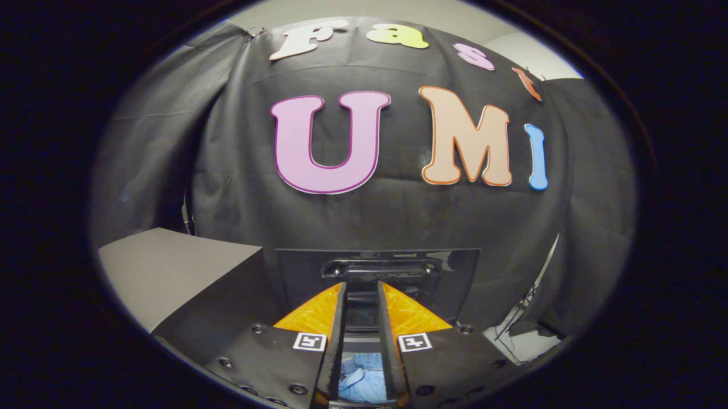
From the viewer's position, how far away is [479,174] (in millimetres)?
426

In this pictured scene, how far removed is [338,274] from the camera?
0.271m

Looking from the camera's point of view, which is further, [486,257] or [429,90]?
[486,257]

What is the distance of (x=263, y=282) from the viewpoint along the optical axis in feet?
0.843

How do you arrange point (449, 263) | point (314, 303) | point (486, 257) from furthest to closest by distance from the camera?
point (486, 257) > point (449, 263) > point (314, 303)

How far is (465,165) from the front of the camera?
0.407 m

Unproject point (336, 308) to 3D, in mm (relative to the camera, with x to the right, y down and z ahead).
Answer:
(-20, 68, 100)

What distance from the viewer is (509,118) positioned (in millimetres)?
396

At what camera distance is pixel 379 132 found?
391 mm

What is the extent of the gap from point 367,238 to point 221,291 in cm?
36.8

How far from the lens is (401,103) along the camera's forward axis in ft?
1.217

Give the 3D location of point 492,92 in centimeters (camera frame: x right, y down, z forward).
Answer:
(40.3, -44.7, 37.6)

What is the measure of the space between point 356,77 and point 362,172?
0.300m

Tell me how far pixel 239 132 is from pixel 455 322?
30.91 inches

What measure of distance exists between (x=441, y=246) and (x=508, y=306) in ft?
2.040

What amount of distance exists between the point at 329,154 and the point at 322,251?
266 mm

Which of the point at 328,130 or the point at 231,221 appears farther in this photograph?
the point at 231,221

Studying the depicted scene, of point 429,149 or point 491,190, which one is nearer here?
point 429,149

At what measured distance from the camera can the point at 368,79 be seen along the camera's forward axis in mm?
357

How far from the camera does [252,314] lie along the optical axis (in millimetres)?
202

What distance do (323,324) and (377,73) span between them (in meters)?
0.557

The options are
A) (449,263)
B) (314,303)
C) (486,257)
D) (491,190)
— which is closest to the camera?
(314,303)

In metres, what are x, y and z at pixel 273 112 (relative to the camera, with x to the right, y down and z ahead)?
(-0.250, -0.301, 0.378)
